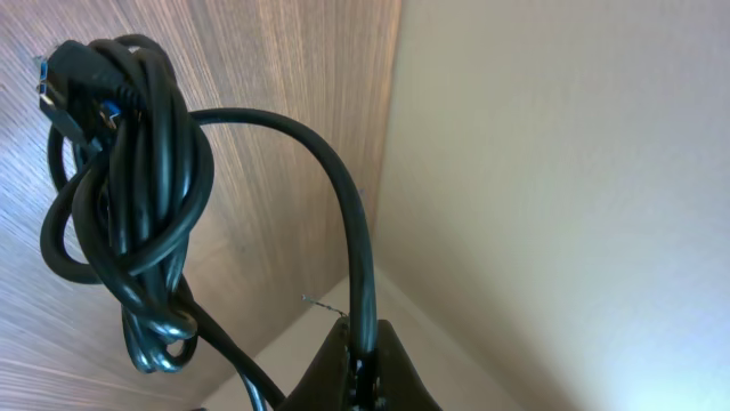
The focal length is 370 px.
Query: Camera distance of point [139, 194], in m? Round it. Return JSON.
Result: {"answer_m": 0.10}
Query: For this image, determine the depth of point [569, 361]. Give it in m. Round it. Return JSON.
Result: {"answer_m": 0.59}
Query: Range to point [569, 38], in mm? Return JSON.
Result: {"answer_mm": 313}
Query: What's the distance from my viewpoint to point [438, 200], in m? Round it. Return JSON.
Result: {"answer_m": 0.60}
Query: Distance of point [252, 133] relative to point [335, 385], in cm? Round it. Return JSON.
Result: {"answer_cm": 35}
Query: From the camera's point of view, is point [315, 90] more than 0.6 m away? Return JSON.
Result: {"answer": false}
